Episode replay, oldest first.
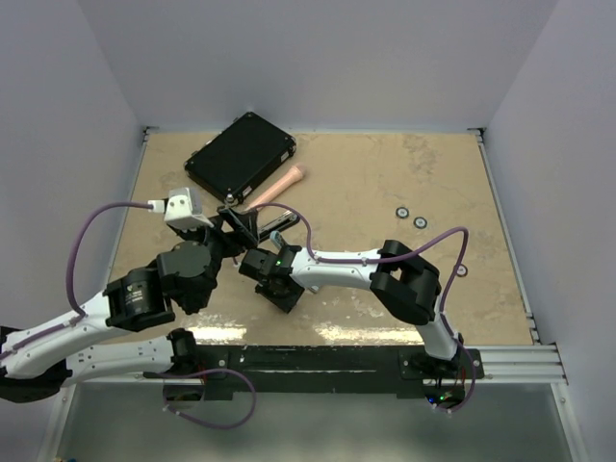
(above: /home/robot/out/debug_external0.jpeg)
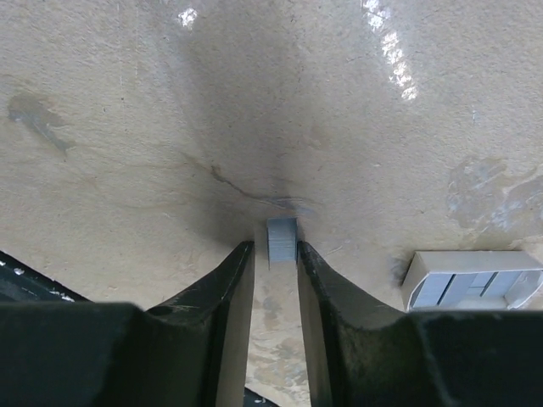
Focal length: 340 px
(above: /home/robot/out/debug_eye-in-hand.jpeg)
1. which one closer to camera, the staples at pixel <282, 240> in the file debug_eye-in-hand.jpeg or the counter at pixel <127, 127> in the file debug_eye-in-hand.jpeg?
Looks like the counter.
